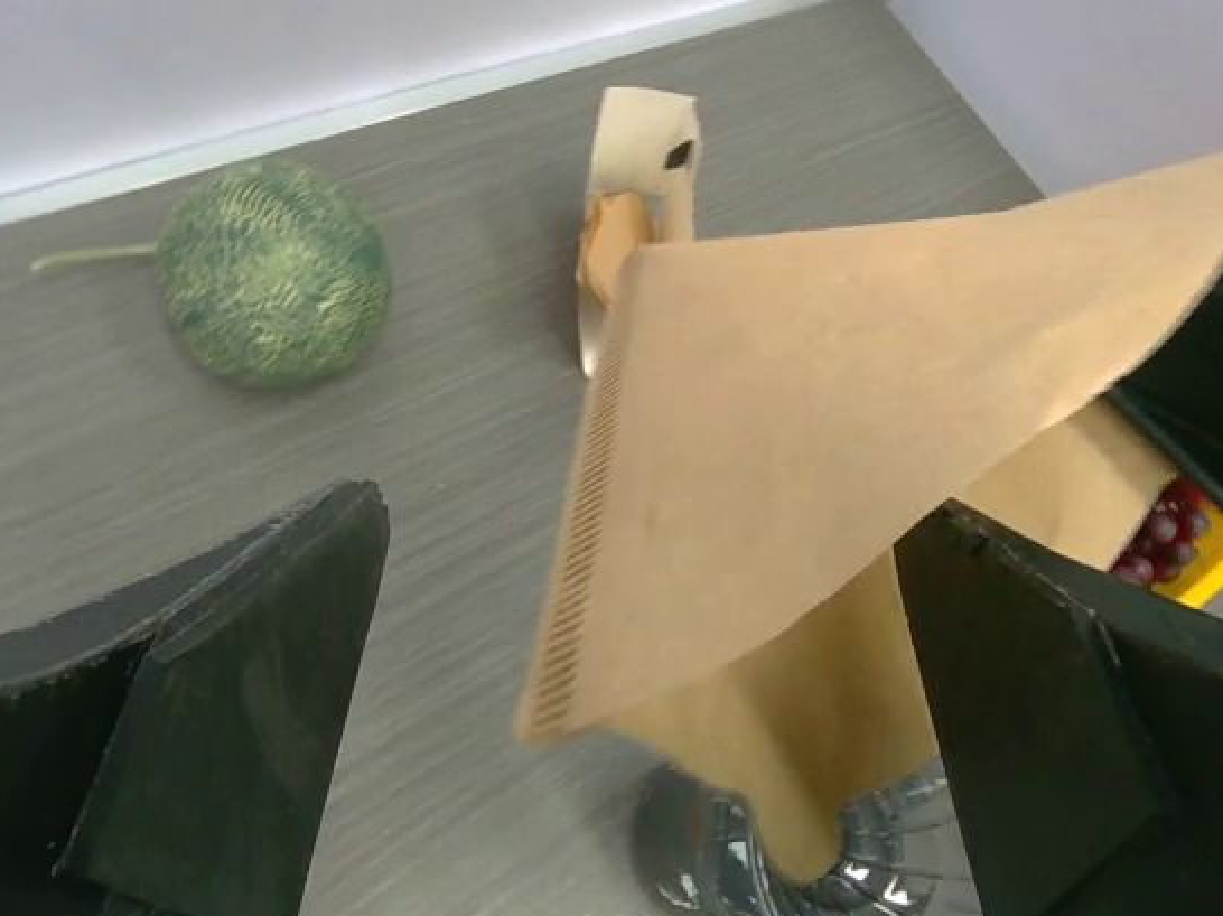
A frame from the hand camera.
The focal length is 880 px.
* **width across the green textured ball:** 0.11 meters.
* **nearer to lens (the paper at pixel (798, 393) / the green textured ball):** The paper.
